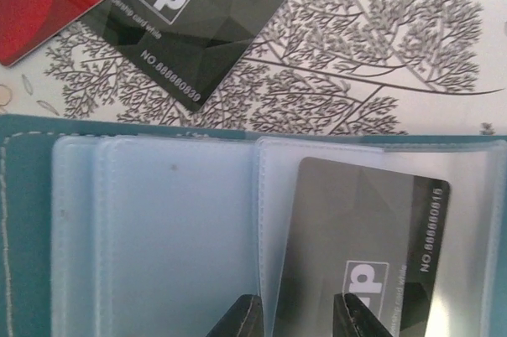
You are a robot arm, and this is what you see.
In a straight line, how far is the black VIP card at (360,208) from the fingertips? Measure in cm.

About 3 cm

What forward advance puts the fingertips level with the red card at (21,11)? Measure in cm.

About 7 cm

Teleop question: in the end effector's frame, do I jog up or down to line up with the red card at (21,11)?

Up

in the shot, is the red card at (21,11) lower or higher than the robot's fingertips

Higher

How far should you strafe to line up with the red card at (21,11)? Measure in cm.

Left 11 cm

